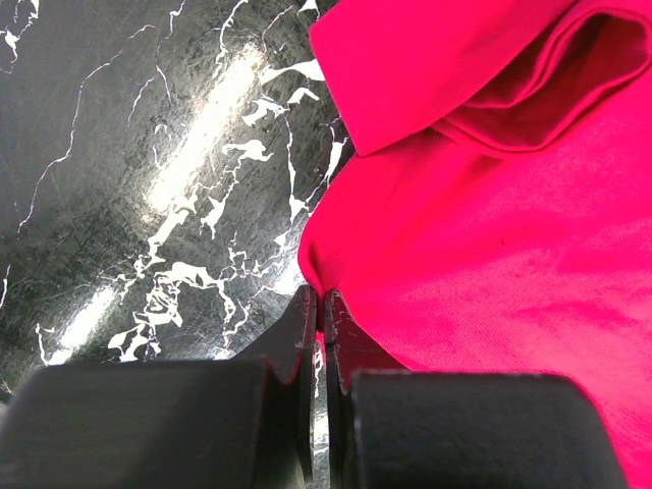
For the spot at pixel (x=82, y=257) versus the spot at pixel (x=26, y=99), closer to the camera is the spot at pixel (x=26, y=99).
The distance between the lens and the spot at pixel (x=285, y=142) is 7.4 inches.
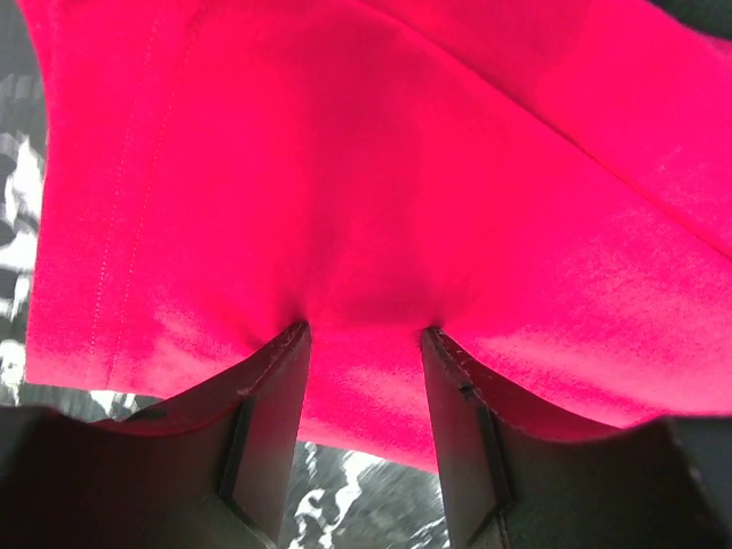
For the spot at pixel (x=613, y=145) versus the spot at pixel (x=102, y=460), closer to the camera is the spot at pixel (x=102, y=460).
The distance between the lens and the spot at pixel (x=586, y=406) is 6.6 inches.
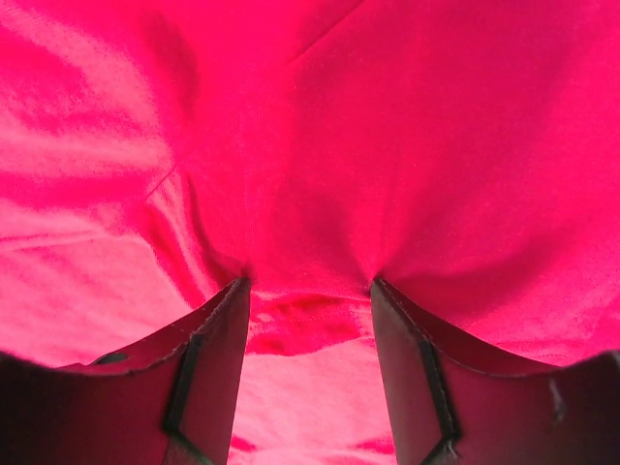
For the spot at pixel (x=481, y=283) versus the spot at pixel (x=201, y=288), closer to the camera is the spot at pixel (x=481, y=283).
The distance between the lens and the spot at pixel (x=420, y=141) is 4.4 inches.
